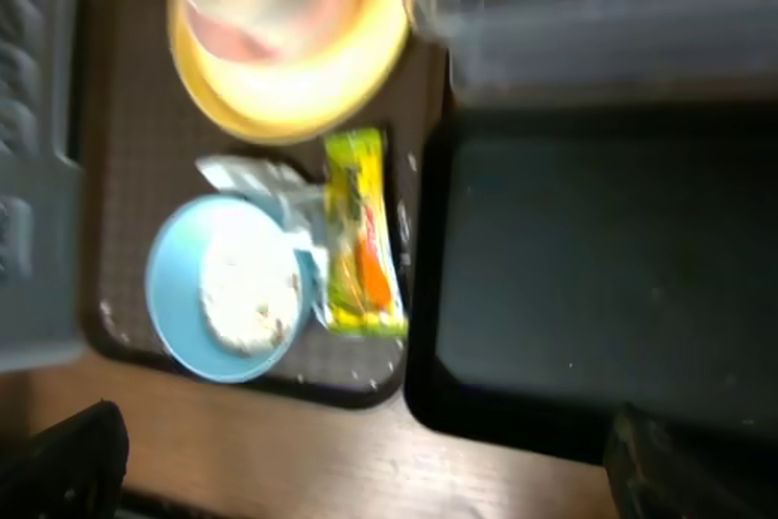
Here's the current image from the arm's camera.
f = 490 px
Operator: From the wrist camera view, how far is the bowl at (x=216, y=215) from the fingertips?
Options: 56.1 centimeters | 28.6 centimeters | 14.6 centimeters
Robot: 28.6 centimeters
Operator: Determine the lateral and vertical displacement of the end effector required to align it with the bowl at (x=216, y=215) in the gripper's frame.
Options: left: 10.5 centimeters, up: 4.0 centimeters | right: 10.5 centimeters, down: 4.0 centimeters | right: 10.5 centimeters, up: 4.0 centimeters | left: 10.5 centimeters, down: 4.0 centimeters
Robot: left: 10.5 centimeters, down: 4.0 centimeters
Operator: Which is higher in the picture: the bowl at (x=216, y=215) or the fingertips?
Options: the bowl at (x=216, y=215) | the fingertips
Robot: the bowl at (x=216, y=215)
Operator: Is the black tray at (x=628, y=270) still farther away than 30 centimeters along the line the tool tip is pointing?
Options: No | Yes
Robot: No
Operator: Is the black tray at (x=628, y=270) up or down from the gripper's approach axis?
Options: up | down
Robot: down
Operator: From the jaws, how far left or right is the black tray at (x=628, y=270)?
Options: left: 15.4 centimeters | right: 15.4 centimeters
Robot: right: 15.4 centimeters
